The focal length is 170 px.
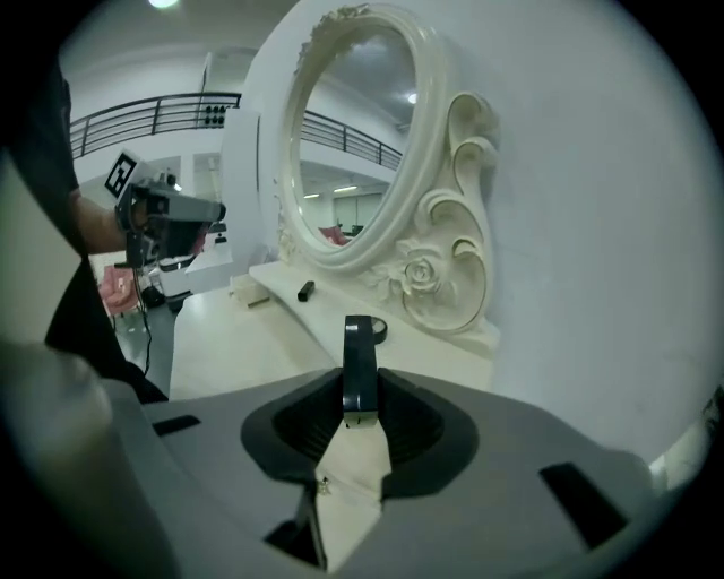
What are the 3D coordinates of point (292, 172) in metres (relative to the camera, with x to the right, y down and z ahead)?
(-0.222, -0.371, 0.466)

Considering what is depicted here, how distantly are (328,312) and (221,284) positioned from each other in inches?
44.58

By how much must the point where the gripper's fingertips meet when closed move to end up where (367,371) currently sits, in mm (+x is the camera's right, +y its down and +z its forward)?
(10, -2, -9)

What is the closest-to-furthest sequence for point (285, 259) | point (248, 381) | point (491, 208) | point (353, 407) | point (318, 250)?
point (353, 407), point (491, 208), point (248, 381), point (318, 250), point (285, 259)

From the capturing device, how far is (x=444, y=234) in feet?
0.646

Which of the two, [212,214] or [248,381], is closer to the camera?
[212,214]

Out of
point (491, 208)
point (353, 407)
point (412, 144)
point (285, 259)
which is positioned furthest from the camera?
point (285, 259)

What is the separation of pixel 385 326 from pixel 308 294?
173 millimetres

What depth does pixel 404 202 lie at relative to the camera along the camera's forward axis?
0.213m

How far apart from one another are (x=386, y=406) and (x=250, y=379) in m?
0.265

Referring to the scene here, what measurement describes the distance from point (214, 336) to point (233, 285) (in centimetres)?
17.9

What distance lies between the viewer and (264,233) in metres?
1.027

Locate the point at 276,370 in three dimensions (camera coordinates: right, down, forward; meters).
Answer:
(-0.149, 0.145, 0.264)

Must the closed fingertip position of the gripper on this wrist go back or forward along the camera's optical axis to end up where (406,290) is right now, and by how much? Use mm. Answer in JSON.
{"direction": "forward", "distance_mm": 119}

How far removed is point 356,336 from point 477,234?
17.2cm

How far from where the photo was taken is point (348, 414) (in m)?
0.084

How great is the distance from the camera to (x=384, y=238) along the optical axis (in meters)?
0.251

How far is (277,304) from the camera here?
0.478 meters

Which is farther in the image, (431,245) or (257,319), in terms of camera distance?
(257,319)

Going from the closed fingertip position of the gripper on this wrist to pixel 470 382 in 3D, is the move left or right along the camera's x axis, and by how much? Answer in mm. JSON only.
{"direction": "right", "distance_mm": 132}

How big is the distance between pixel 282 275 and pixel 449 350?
456mm

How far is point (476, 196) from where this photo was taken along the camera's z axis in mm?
155

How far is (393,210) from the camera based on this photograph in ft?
0.733

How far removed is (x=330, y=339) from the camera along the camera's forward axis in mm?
227

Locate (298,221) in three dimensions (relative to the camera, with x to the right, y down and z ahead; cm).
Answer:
(-18.5, -19.5, 46.3)

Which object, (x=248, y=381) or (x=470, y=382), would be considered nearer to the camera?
(x=470, y=382)

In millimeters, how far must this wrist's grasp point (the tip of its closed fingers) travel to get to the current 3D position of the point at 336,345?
116
